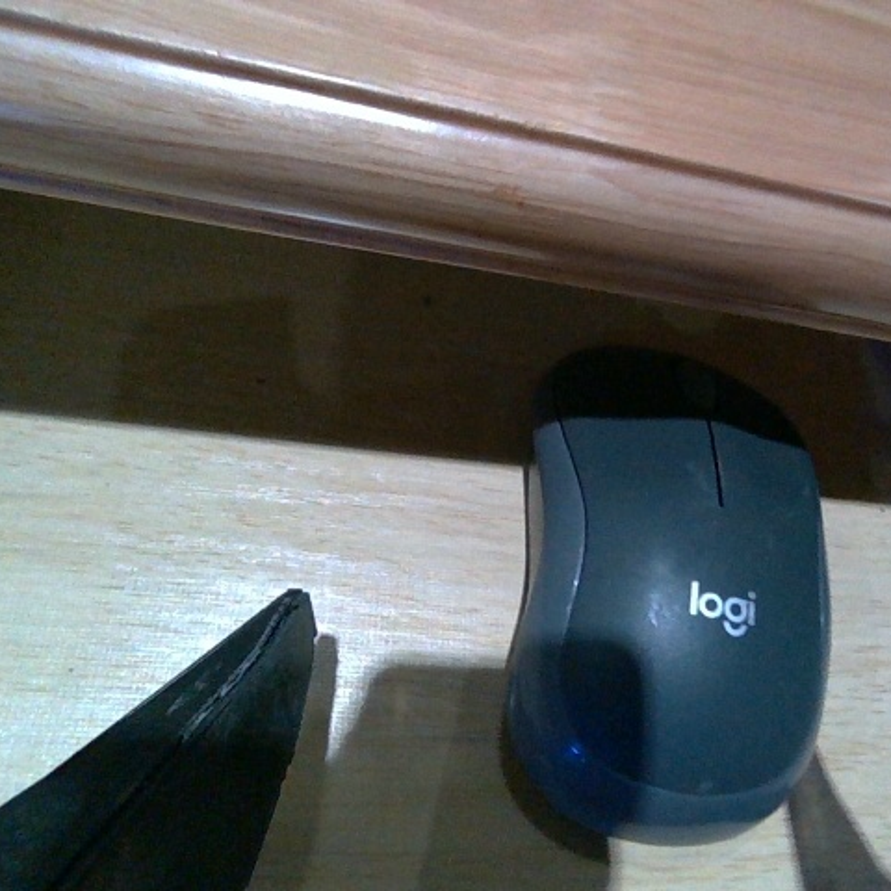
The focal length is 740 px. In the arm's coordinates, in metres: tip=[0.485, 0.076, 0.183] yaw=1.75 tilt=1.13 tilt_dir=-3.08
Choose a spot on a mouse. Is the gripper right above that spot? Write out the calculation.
Mouse: pixel (669, 615)
Where the gripper would land: (575, 654)
Gap right in the image ≈ 0.014 m
Gap up in the image ≈ 0.006 m
Image right, in the arm's axes = (cos(yaw), sin(yaw)) = (cos(1.75), sin(1.75)) = (-0.178, 0.984)
Image up, in the arm's axes = (-sin(yaw), cos(yaw)) = (-0.984, -0.178)
Move = gap right · image right + gap up · image up = 0.014 · (-0.178, 0.984) + 0.006 · (-0.984, -0.178) = (-0.008, 0.013) m
Target = tip + move = (0.485, 0.076) + (-0.008, 0.013) = (0.477, 0.089) m
Length of the move = √((-0.008)² + 0.013²) = 0.015 m
Lined up (within 0.02 m)? 0.015 < 0.02, so yes
